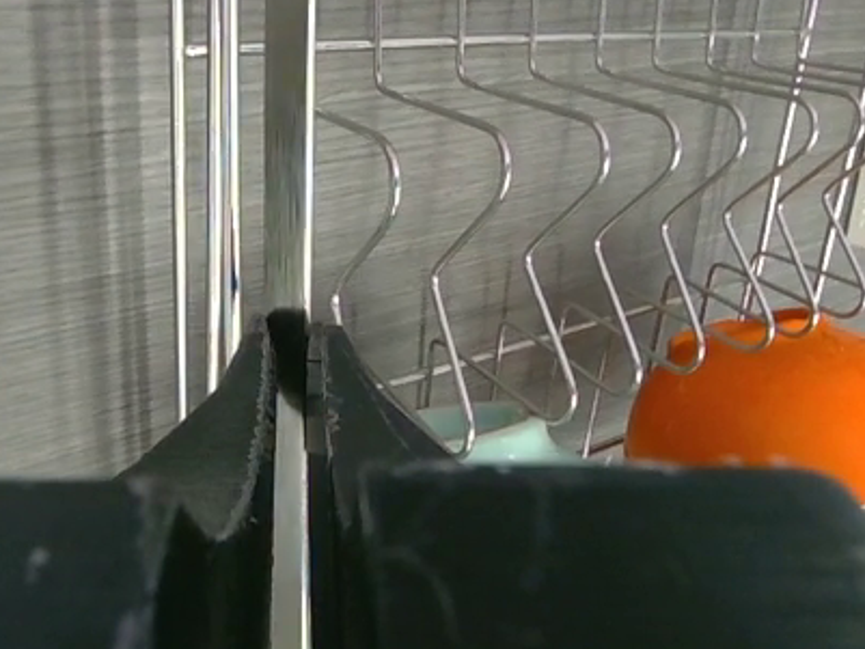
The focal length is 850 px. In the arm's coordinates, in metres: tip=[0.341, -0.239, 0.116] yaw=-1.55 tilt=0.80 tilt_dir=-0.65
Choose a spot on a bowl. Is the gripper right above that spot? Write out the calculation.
Bowl: at (827, 402)
Spot straight below the gripper: (103, 213)
Gap right in the picture ≈ 0.198 m
Gap up in the picture ≈ -0.067 m
Picture right, in the arm's axes = (cos(yaw), sin(yaw)) = (cos(-1.55), sin(-1.55)) = (0.021, -1.000)
Picture up, in the arm's axes = (-sin(yaw), cos(yaw)) = (1.000, 0.021)
Move = gap right × picture right + gap up × picture up = 0.198 × (0.021, -1.000) + (-0.067) × (1.000, 0.021) = (-0.063, -0.199) m
Goal = tip + move = (0.341, -0.239) + (-0.063, -0.199) = (0.278, -0.438) m
Distance to move = √((-0.063)² + (-0.199)²) = 0.209 m
Lined up (within 0.02 m)? 0.209 ≥ 0.02, so no
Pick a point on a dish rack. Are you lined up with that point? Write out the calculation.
Dish rack: at (646, 100)
Spot straight below the gripper: (103, 213)
Gap right in the picture ≈ 0.227 m
Gap up in the picture ≈ 0.016 m
Picture right, in the arm's axes = (cos(yaw), sin(yaw)) = (cos(-1.55), sin(-1.55)) = (0.021, -1.000)
Picture up, in the arm's axes = (-sin(yaw), cos(yaw)) = (1.000, 0.021)
Move = gap right × picture right + gap up × picture up = 0.227 × (0.021, -1.000) + 0.016 × (1.000, 0.021) = (0.021, -0.227) m
Goal = tip + move = (0.341, -0.239) + (0.021, -0.227) = (0.362, -0.466) m
Distance to move = √(0.021² + (-0.227)²) = 0.228 m
Lined up (within 0.02 m)? 0.228 ≥ 0.02, so no
